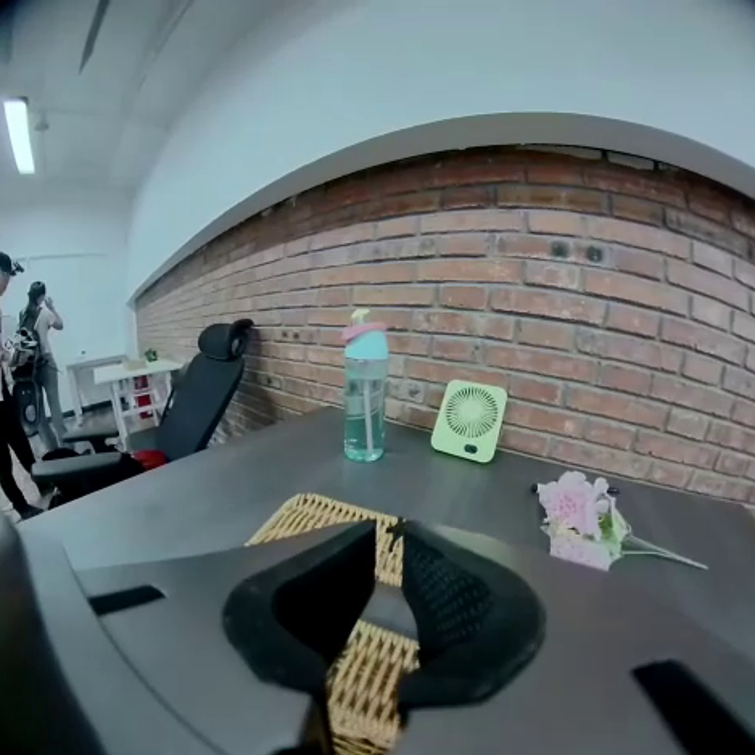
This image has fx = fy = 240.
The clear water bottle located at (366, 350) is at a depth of 39.2 centimetres.
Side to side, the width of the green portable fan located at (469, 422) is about 13.0 centimetres.
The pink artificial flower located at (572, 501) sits 26.2 centimetres from the camera.
